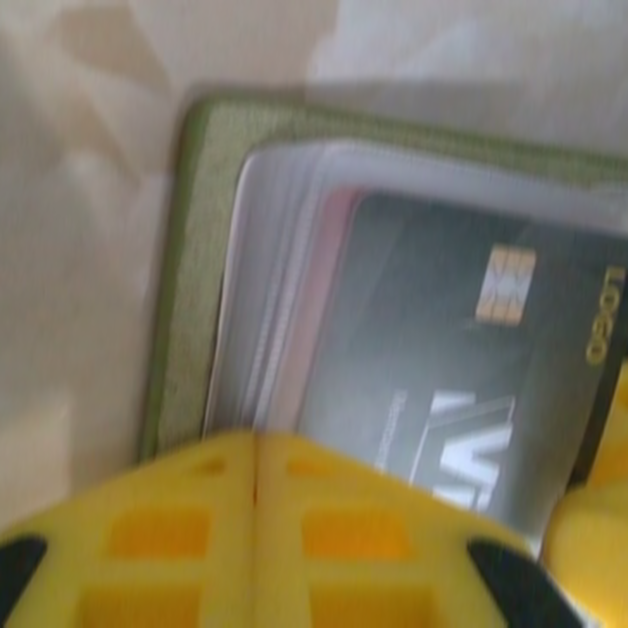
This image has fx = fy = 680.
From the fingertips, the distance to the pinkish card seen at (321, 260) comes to 31 mm.
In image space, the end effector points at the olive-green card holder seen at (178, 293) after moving up.
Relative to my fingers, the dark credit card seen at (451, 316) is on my right.
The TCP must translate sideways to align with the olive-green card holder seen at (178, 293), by 10 mm left.
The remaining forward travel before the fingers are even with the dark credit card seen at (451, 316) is 14 mm.
